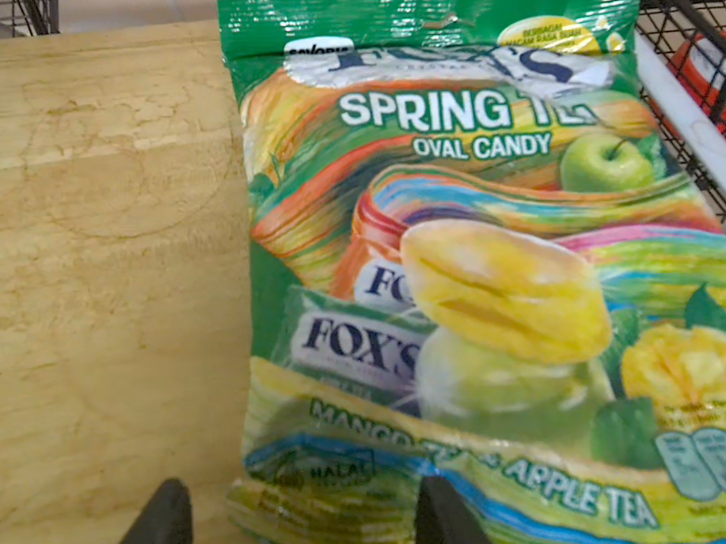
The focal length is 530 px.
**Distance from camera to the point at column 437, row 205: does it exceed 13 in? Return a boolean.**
False

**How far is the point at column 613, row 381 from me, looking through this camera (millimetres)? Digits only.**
128

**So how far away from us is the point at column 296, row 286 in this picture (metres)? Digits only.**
0.13

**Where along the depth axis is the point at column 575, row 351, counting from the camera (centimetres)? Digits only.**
13

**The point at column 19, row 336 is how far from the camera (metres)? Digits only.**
0.13

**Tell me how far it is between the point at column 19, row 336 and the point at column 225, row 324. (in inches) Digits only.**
2

